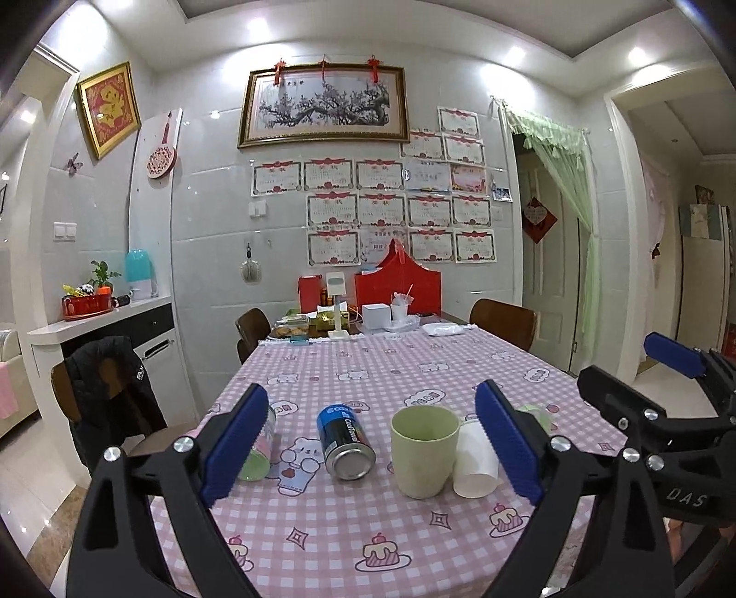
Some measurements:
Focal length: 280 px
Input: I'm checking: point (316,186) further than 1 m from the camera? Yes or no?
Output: yes
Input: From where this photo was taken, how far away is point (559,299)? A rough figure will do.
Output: 2.1 m
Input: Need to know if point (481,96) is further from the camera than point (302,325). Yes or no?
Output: yes
